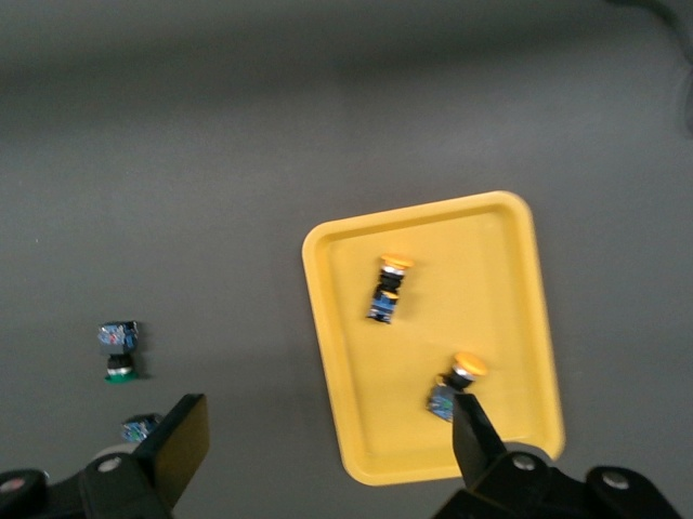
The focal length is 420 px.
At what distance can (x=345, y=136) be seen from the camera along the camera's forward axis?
20.15 inches

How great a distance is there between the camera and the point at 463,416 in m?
0.132

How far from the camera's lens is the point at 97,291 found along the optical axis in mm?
570

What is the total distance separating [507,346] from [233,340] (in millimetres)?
351

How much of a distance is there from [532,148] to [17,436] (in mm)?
808

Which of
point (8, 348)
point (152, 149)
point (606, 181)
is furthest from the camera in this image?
point (8, 348)

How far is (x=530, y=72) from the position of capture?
481mm

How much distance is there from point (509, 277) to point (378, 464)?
0.289 metres

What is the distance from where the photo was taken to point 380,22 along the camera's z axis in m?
0.494

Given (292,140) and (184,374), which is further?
(184,374)

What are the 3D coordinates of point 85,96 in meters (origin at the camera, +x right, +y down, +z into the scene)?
(-0.347, -0.216, 0.544)

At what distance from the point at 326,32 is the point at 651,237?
454 millimetres

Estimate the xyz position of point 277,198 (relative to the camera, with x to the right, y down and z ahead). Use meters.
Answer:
(-0.091, -0.079, 0.529)

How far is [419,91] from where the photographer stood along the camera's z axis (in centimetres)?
49.7

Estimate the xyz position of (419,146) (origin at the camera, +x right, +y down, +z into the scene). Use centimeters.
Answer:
(8.4, -13.8, 50.4)

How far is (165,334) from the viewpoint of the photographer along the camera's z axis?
0.565 meters

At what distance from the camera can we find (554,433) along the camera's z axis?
0.496m

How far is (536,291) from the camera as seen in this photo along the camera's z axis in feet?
1.592

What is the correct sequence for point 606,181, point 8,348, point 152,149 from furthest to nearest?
point 8,348, point 152,149, point 606,181

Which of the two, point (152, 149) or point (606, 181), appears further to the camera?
point (152, 149)

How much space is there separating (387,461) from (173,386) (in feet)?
0.996

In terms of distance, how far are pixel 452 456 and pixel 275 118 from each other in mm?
480

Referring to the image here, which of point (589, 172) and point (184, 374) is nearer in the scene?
point (589, 172)
